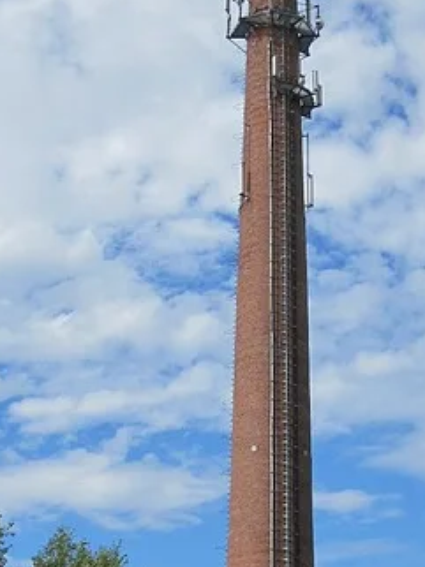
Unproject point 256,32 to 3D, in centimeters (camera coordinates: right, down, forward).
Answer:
(196, -1101, 5466)

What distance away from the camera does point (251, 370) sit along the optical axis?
159ft

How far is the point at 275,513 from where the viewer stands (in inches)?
1820

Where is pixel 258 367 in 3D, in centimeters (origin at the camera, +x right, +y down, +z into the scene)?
(184, 336, 4839)

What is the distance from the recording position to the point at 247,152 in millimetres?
52658

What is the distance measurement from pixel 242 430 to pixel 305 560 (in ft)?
18.9

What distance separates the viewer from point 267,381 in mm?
47954

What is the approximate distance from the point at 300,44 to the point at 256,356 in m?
15.3

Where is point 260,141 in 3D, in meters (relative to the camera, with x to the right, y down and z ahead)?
(2.04, -6.01, 52.41)

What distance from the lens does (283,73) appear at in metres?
53.7

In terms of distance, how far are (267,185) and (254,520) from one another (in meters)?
14.2

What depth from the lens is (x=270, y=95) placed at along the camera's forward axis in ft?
175

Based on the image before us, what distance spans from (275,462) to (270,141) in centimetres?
1401

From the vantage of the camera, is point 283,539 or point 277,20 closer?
point 283,539

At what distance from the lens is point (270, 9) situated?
54.0m

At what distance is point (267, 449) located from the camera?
47.0 meters

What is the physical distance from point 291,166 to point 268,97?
3.19m

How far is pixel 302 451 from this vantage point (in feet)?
158

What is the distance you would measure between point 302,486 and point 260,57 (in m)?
19.2
